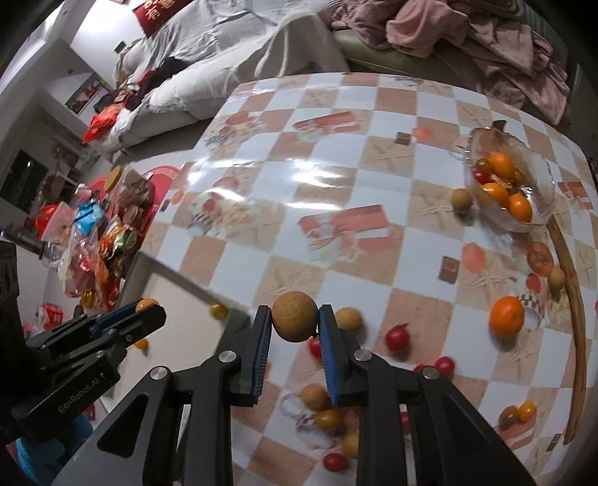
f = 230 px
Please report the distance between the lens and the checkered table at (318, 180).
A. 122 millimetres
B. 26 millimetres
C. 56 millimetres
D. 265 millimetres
D. 265 millimetres
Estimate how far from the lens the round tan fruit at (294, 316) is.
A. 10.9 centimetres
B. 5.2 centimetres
A. 10.9 centimetres
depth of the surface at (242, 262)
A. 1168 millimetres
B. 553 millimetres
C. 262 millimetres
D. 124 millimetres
C. 262 millimetres
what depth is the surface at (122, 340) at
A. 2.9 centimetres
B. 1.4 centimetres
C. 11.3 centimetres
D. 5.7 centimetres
C. 11.3 centimetres
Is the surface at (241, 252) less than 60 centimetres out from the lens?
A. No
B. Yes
B. Yes
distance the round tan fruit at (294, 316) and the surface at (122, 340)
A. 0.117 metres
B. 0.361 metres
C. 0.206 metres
A. 0.117 metres
